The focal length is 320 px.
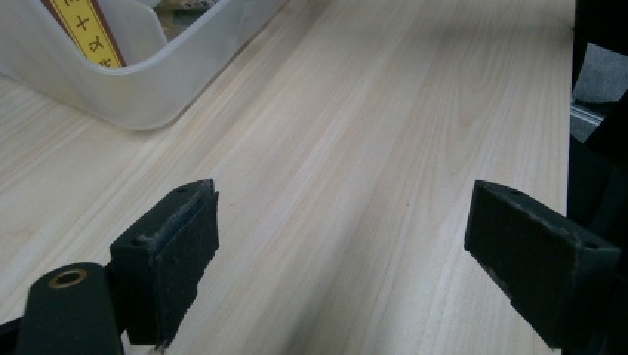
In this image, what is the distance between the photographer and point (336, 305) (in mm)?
143

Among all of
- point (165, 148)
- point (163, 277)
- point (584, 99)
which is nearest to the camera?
point (163, 277)

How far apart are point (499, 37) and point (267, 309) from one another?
11.30 inches

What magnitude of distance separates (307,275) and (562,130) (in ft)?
0.67

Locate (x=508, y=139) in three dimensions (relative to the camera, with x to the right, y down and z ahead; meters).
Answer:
(0.130, -0.024, 0.210)

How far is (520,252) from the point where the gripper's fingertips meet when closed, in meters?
0.06

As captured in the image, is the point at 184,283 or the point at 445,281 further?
the point at 445,281

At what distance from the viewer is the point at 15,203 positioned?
0.493 feet

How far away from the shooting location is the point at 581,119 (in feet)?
4.03

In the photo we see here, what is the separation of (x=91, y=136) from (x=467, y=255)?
210 mm

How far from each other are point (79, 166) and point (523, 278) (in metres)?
0.19

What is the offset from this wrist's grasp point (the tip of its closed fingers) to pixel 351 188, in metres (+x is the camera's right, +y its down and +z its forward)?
(0.011, 0.000, 0.064)

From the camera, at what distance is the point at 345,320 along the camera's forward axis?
0.461 feet

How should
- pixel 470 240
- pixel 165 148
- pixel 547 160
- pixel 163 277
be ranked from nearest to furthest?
pixel 163 277, pixel 470 240, pixel 165 148, pixel 547 160

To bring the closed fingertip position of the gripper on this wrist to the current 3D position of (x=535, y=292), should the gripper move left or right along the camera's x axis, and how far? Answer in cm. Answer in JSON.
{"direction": "right", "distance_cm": 4.0}

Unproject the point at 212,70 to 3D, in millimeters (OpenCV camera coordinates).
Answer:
(-61, -65, 196)

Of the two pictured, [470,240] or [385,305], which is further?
[385,305]

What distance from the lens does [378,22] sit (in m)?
0.26

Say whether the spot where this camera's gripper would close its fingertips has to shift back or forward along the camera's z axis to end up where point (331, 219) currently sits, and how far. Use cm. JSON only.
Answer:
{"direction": "forward", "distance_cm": 5.3}

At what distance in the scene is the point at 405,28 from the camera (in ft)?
0.86

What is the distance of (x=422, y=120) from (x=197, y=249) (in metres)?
0.17

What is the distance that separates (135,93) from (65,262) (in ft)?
0.27

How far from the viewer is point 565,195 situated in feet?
0.62

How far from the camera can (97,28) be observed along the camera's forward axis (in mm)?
149

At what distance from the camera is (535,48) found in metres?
0.27

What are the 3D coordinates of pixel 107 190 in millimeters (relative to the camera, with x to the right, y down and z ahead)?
(-103, 7, 159)
